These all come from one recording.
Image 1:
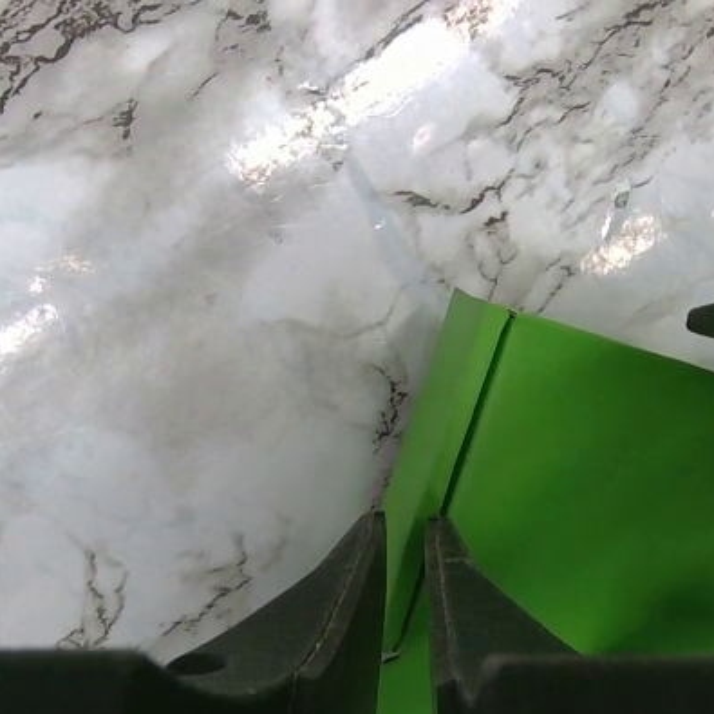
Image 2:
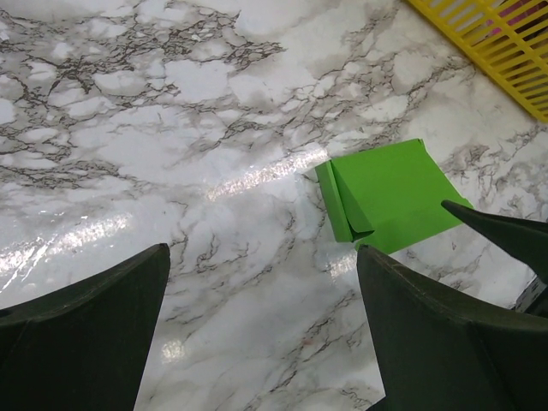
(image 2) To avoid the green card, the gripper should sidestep left.
